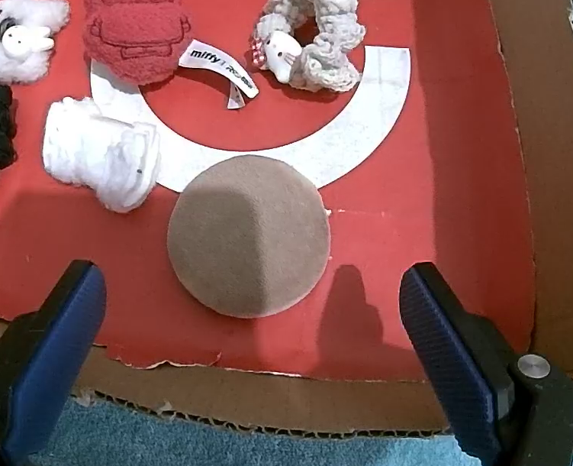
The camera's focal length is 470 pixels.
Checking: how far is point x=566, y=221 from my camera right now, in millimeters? ~108 millimetres.
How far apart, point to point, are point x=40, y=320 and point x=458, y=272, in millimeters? ~126 millimetres.
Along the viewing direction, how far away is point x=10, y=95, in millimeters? ~155 millimetres.
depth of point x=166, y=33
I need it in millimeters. ~158 millimetres.
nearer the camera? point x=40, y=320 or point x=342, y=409 Point x=40, y=320.
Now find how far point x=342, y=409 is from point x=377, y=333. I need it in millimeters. ~38 millimetres.
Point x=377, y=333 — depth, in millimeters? ~150 millimetres.
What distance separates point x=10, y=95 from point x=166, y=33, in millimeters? ~68 millimetres.
